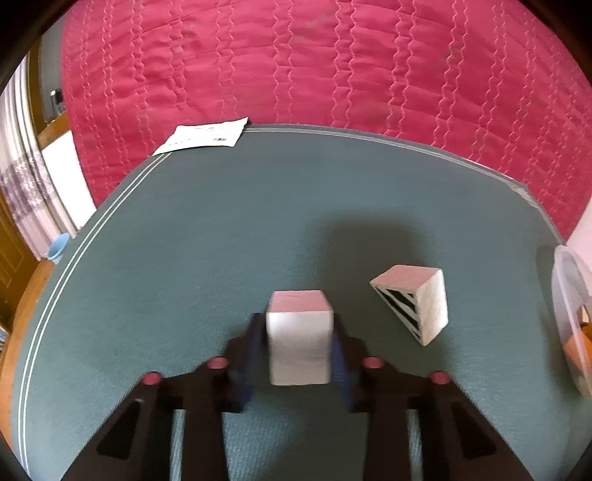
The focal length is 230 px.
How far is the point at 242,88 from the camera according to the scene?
0.995 feet

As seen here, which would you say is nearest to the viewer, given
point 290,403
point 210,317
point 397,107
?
point 290,403

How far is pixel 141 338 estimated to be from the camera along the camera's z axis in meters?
0.118

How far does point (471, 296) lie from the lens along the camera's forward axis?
142 mm

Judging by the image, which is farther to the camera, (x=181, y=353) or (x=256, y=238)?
(x=256, y=238)

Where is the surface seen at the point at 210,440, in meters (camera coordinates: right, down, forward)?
(-0.023, 0.047, 0.042)

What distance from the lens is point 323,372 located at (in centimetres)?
10.7

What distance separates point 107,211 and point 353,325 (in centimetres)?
29.4

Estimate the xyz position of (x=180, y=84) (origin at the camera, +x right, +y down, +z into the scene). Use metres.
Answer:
(-0.218, -0.327, 0.286)

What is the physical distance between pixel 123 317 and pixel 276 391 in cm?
12.0

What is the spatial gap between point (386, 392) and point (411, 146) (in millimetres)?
393

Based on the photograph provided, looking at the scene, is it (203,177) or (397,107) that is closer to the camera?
(203,177)

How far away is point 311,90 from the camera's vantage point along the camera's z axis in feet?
0.998

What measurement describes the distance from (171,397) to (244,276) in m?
0.099

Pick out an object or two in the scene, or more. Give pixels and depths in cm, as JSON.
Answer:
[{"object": "green table", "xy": [222, 229], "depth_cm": 18.1}, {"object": "white block", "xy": [299, 337], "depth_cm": 10.5}]

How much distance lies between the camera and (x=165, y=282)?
0.146m

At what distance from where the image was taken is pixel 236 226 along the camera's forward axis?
0.600 feet

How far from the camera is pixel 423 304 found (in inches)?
4.50
